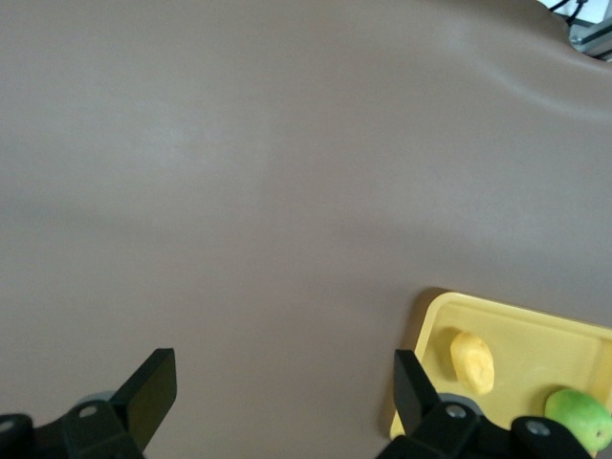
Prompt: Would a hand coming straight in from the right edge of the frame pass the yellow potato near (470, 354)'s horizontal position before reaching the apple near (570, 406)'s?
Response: No

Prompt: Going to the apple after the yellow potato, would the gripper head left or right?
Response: Right

